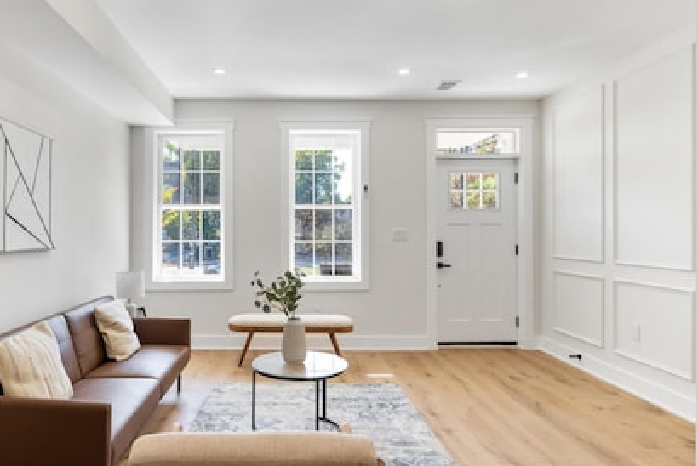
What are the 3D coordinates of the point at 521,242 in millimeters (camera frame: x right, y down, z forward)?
(1777, 95, 5803)

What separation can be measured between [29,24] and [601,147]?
4448mm

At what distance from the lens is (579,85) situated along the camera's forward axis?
5138 millimetres

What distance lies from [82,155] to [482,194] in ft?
13.2

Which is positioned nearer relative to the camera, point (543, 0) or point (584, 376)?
point (543, 0)

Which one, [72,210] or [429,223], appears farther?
[429,223]

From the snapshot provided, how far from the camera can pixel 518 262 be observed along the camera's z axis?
584cm

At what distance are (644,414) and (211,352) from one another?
11.9ft

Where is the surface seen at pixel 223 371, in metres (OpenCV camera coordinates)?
(-1.12, 1.23, 4.52)

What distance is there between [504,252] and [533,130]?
4.36ft

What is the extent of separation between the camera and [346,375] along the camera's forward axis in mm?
4621

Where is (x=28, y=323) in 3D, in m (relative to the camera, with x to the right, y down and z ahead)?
(-1.95, 0.56, 2.94)

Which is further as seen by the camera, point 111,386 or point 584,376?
point 584,376

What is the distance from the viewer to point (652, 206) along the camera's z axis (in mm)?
4214

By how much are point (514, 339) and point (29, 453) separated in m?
4.90

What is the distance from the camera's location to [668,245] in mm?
4073

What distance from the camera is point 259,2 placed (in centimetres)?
303

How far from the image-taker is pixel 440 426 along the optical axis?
3495 millimetres

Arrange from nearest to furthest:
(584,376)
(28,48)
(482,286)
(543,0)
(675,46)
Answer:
(28,48) < (543,0) < (675,46) < (584,376) < (482,286)

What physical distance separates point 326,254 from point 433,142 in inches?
64.5

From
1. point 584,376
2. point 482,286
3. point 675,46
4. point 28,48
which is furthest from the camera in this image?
point 482,286

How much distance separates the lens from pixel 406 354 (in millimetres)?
5431

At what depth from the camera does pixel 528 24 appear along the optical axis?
3.65m
